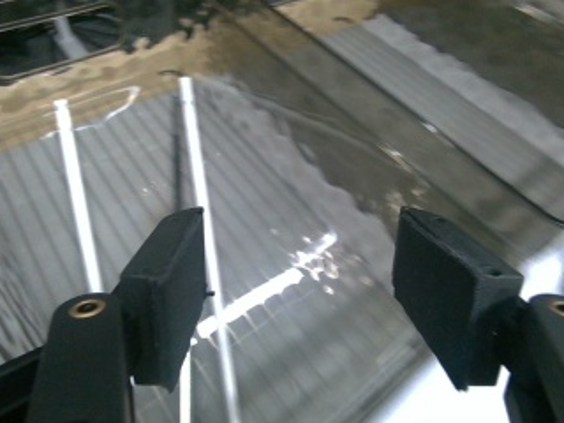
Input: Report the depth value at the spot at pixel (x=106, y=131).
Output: I'd estimate 9.8 inches.
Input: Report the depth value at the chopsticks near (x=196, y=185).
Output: I'd estimate 9.1 inches.
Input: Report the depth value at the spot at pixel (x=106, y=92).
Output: I'd estimate 10.4 inches.
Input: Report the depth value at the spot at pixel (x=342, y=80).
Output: I'd estimate 7.8 inches.
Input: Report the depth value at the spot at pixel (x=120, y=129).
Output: I'd estimate 9.8 inches.
